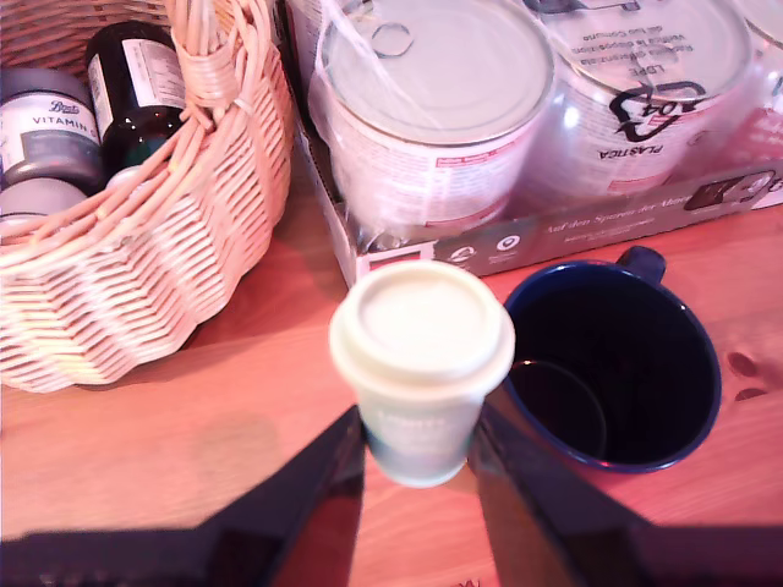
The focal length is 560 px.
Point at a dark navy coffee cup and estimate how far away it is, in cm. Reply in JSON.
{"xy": [616, 373], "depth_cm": 24.9}
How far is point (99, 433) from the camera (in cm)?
25.9
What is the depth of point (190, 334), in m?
0.285
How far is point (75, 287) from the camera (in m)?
0.195
